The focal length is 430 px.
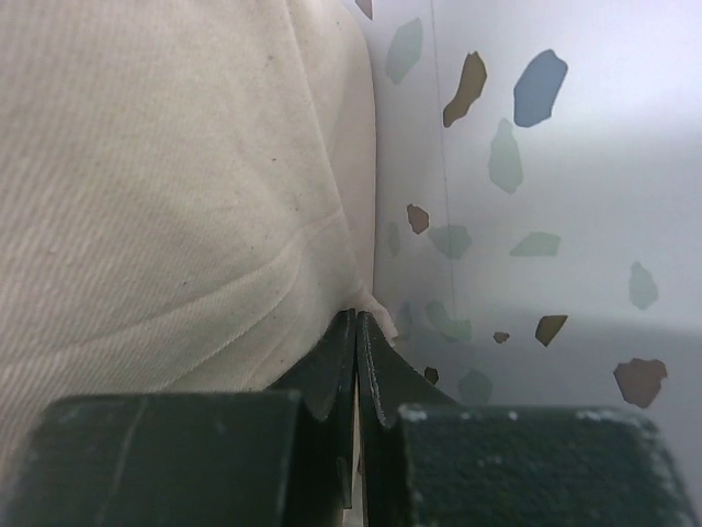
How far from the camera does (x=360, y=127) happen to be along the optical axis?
5.44 inches

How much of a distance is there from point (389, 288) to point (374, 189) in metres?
0.035

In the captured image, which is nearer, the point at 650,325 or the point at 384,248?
the point at 650,325

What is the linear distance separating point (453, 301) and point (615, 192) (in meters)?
0.054

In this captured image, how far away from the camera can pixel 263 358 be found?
98 millimetres

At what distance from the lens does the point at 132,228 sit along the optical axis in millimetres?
63

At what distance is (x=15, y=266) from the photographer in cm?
5.3

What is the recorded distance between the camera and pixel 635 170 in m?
0.078

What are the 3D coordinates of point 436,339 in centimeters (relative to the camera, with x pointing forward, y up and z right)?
(13.4, -2.2, 2.4)

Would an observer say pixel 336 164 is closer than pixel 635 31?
No

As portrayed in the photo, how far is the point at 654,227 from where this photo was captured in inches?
3.02

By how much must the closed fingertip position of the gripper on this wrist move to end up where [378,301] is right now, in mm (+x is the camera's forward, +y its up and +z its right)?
(10, 7, 8)

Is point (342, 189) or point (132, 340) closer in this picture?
point (132, 340)

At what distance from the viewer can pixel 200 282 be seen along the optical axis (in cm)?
7.6

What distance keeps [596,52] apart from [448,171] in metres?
0.046

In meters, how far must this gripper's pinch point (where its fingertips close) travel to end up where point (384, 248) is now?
0.027

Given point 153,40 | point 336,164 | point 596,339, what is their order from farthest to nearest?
point 336,164
point 596,339
point 153,40

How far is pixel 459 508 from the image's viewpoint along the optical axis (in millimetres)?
29

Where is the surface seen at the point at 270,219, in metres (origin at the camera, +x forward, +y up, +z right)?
(0.093, 0.011, -0.019)

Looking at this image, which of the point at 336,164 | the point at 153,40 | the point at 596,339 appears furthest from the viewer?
the point at 336,164

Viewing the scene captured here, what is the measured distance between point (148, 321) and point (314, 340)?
55mm

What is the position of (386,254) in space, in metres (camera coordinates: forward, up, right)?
(0.151, 0.006, 0.009)

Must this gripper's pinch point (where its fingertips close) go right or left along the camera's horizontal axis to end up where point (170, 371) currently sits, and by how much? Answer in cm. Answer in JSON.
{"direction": "left", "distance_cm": 3.2}

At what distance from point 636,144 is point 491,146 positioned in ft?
0.112

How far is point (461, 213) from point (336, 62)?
5.7 cm

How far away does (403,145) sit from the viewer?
0.442 ft
